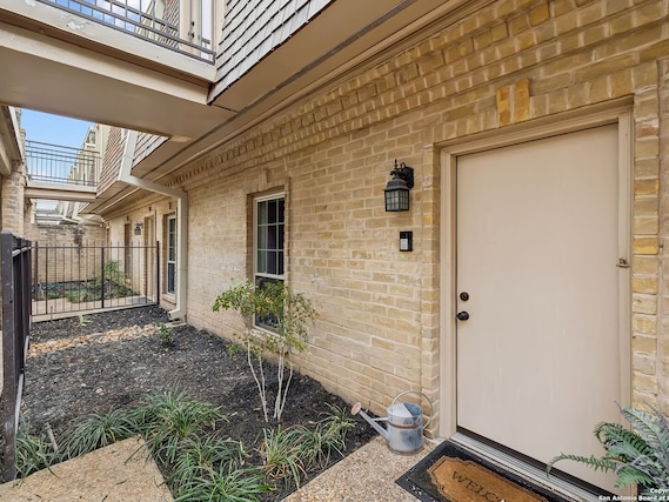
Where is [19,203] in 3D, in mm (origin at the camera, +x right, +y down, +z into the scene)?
(-5750, -858, 5819)

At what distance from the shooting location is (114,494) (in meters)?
1.92

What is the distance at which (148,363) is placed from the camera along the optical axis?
428cm

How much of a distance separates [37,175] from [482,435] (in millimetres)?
14097

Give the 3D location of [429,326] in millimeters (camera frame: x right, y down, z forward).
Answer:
(706, 561, 2490)

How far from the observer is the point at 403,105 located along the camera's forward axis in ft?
8.58

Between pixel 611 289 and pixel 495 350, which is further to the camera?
pixel 495 350

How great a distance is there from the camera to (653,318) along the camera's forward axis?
5.48 ft

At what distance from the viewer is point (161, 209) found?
7.82 meters

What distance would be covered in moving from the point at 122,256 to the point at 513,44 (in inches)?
503

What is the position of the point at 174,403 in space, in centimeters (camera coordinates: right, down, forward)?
(-143, 137, 290)

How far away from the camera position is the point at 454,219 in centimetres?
256

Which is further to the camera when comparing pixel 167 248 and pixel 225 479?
pixel 167 248

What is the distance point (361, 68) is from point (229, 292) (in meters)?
2.28

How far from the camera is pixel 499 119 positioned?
214 centimetres

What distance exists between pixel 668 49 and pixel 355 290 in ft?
7.84

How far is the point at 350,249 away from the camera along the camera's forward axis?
10.1ft

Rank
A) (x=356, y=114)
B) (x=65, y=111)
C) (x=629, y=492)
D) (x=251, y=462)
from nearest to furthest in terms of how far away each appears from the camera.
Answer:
(x=629, y=492) → (x=251, y=462) → (x=356, y=114) → (x=65, y=111)

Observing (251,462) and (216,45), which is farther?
(216,45)

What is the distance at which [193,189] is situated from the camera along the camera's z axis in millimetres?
6082

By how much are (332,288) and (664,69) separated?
2606 millimetres

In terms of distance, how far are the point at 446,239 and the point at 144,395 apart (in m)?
3.28

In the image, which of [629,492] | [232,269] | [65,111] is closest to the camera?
[629,492]
